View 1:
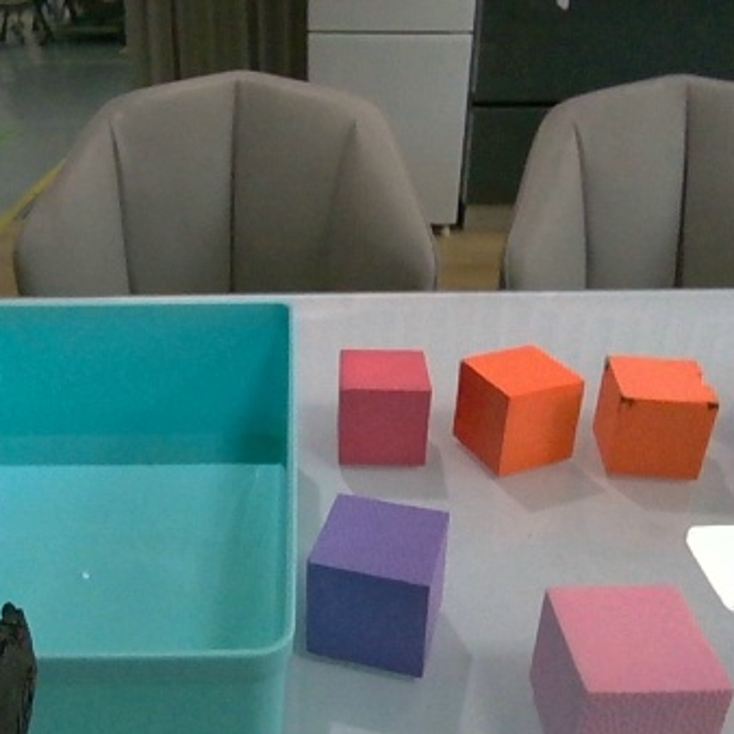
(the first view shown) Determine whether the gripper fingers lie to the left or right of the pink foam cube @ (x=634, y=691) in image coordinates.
left
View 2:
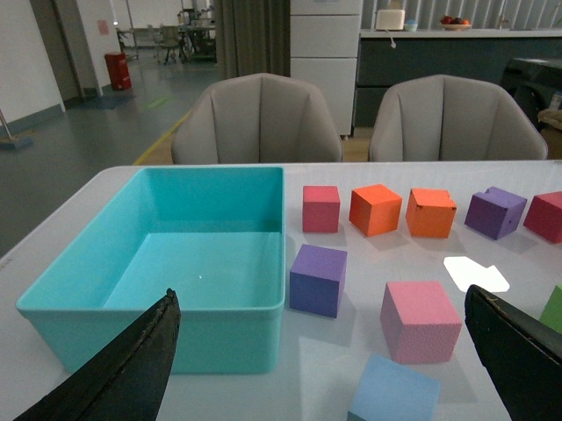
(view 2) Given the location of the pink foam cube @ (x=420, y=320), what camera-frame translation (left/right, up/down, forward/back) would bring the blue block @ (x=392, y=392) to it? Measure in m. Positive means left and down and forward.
-0.045, -0.039, 0.060
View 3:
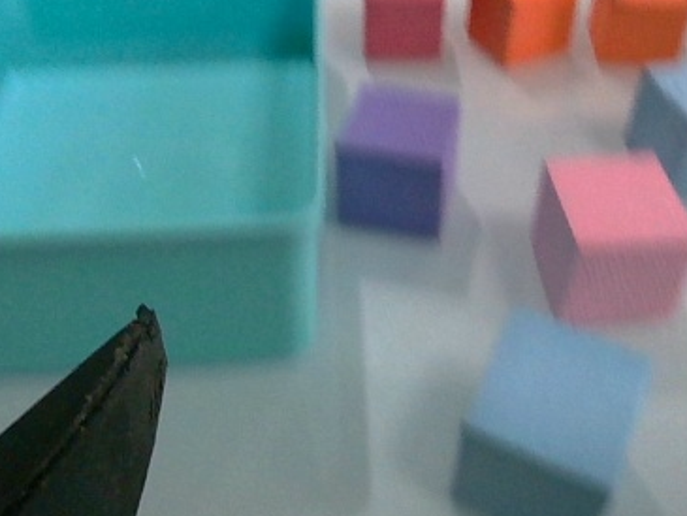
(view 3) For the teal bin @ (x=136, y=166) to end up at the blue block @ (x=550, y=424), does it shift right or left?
right
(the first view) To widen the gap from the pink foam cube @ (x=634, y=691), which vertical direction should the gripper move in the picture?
up
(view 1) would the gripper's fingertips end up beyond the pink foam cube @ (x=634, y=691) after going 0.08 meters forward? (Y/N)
N
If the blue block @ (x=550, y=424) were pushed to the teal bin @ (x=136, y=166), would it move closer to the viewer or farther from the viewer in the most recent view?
farther
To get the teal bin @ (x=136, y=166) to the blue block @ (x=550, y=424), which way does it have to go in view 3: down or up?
down
